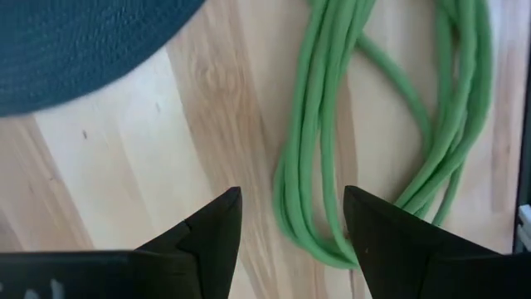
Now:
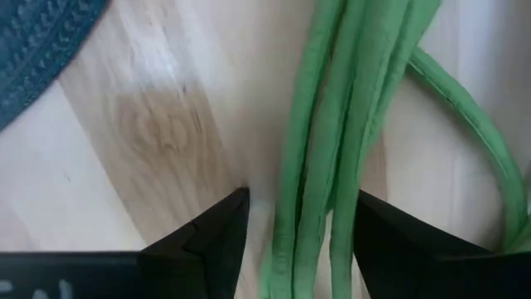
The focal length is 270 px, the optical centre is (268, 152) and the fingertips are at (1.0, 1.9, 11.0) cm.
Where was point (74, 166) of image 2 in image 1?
[163, 101]
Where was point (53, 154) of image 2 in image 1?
[152, 92]
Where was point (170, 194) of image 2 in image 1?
[221, 124]
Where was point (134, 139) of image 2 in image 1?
[203, 84]
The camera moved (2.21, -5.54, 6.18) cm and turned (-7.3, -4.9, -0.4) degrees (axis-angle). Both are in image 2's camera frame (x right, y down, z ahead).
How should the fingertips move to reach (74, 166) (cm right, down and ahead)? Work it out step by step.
In image 1: (163, 101)
Lens distortion: small
Without the rotation = (163, 101) rotated by (7.3, 4.9, 0.4) degrees = (186, 66)
Shift in x = 186 - 74 = 112 px
Pixels from centre = 186 - 268 = -82 px
Depth = (focal length · move right - pixels from centre · move ahead) / shift = (270 · 2.21 - (-82) · 6.18) / 112 = (596.7 - (-506.76)) / 112 = 1103.46 / 112 = 9.9 cm
Right of the camera = (x - centre x) · depth / focal length = (74 - 268) · 9.9 / 270 = -7.1 cm
Down from the camera = (y - centre y) · depth / focal length = (166 - 152) · 9.9 / 270 = 0.5 cm
Offset = (right, down, depth) - fingertips = (-7.1, 0.5, 9.9) - (1.0, 1.9, 11.0) = (-8.1, -1.4, -1.1) cm
Between the fingers? no
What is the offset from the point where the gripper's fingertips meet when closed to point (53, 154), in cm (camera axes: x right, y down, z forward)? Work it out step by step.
In image 1: (152, 92)
Lens distortion: small
Without the rotation = (152, 92) rotated by (7.3, 4.9, 0.4) degrees = (175, 57)
Shift in x = 175 - 53 = 122 px
Pixels from centre = 175 - 268 = -93 px
Depth = (focal length · move right - pixels from centre · move ahead) / shift = (270 · 2.21 - (-93) · 6.18) / 122 = (596.7 - (-574.74)) / 122 = 1171.44 / 122 = 9.6 cm
Right of the camera = (x - centre x) · depth / focal length = (53 - 268) · 9.6 / 270 = -7.6 cm
Down from the camera = (y - centre y) · depth / focal length = (154 - 152) · 9.6 / 270 = 0.1 cm
Offset = (right, down, depth) - fingertips = (-7.6, 0.1, 9.6) - (1.0, 1.9, 11.0) = (-8.6, -1.8, -1.4) cm
Between the fingers? no
